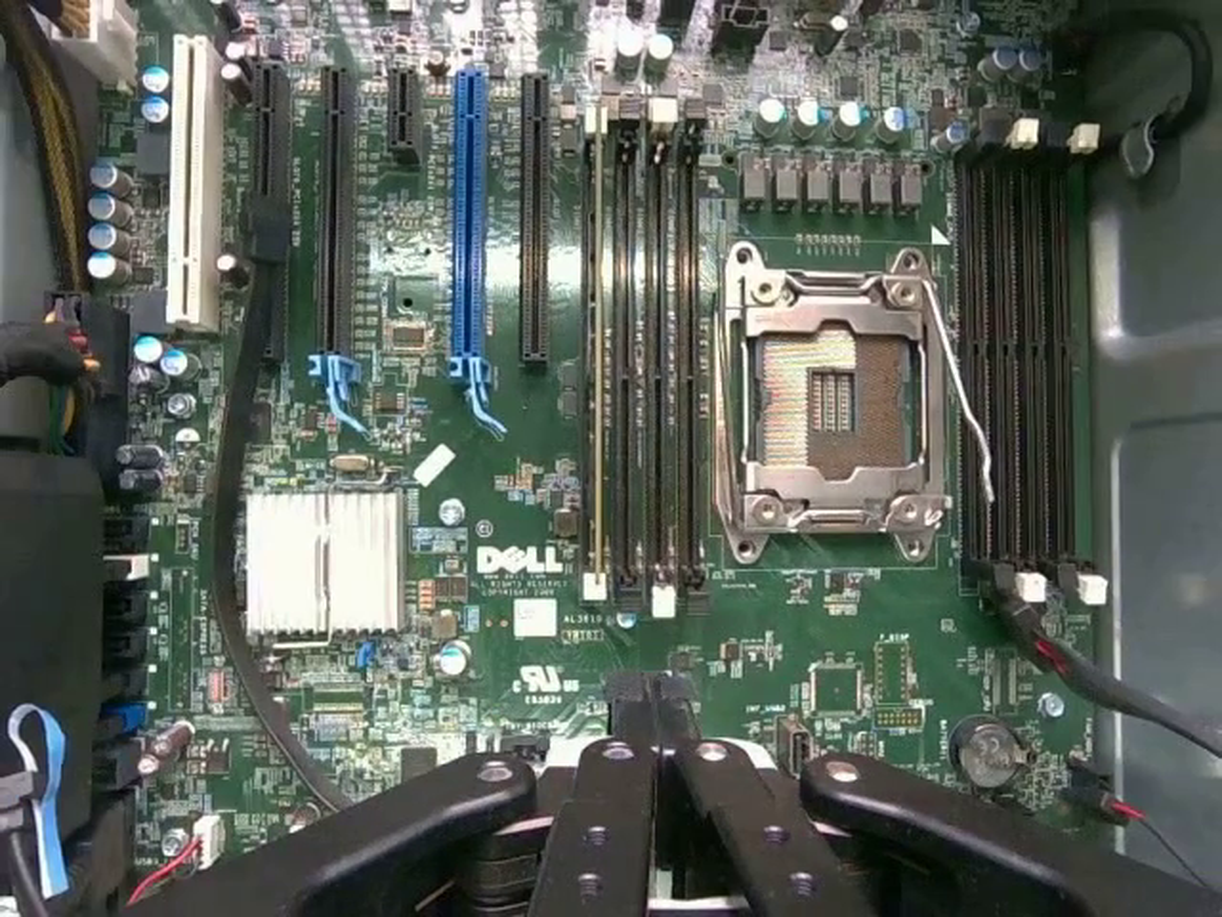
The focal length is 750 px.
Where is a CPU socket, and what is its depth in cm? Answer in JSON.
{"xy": [829, 362], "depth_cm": 24.2}
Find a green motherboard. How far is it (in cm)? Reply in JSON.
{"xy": [860, 640], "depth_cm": 24.3}
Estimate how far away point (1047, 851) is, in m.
0.083
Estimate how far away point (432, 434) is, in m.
0.235
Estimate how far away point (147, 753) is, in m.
0.220
